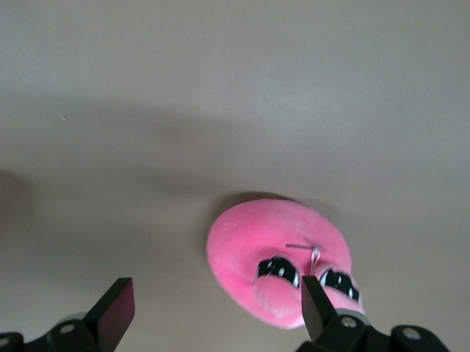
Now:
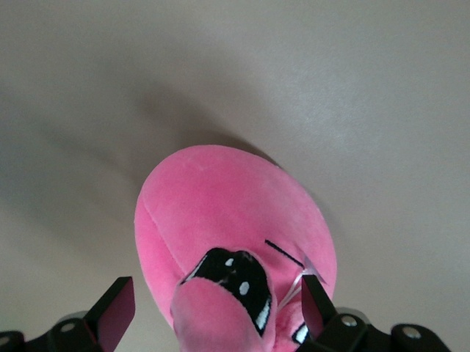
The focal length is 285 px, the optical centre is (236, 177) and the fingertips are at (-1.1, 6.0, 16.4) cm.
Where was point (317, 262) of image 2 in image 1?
[322, 242]
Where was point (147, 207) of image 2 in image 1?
[217, 260]
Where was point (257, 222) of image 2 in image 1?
[276, 238]
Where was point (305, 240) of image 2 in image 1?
[308, 234]
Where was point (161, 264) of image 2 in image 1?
[241, 285]
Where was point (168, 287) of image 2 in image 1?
[250, 293]
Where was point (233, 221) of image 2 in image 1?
[264, 244]
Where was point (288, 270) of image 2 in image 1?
[305, 254]
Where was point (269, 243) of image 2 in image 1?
[288, 245]
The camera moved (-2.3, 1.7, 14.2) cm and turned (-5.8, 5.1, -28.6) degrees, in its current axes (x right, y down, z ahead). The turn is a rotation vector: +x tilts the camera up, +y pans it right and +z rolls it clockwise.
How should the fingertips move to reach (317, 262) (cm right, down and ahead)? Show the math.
In image 1: (322, 242)
Lens distortion: small
Corrected for the turn = (322, 242) rotated by (5.8, -5.1, 28.6) degrees = (262, 238)
Parallax in x = 262 − 317 = -55 px
Pixels from centre = 262 − 236 = 26 px
Depth = (focal length × move right − pixels from centre × move ahead) ÷ parallax = (285 × (-2.3) − 26 × 14.2) ÷ (-55) = (-655.5 − 369.2) ÷ (-55) = -1024.7 ÷ (-55) = 18.6 cm
Right of the camera = (x − centre x) × depth ÷ focal length = (317 − 236) × 18.6 ÷ 285 = 5.3 cm
Down from the camera = (y − centre y) × depth ÷ focal length = (262 − 177) × 18.6 ÷ 285 = 5.5 cm
Offset = (right, down, depth) − fingertips = (5.3, 5.5, 18.6) − (-1.1, 6.0, 16.4) = (6.4, -0.5, 2.2) cm
If I closed now, would that point be between the fingertips? no
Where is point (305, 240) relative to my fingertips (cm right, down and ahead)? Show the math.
In image 1: (308, 234)
Lens distortion: small
Corrected for the turn = (308, 234) rotated by (5.8, -5.1, 28.6) degrees = (254, 225)
Parallax in x = 254 − 305 = -51 px
Pixels from centre = 254 − 236 = 18 px
Depth = (focal length × move right − pixels from centre × move ahead) ÷ parallax = (285 × (-2.3) − 18 × 14.2) ÷ (-51) = (-655.5 − 255.6) ÷ (-51) = -911.1 ÷ (-51) = 17.9 cm
Right of the camera = (x − centre x) × depth ÷ focal length = (305 − 236) × 17.9 ÷ 285 = 4.3 cm
Down from the camera = (y − centre y) × depth ÷ focal length = (240 − 177) × 17.9 ÷ 285 = 4.0 cm
Offset = (right, down, depth) − fingertips = (4.3, 4.0, 17.9) − (-1.1, 6.0, 16.4) = (5.4, -2.0, 1.5) cm
If I closed now, would that point be between the fingertips? no
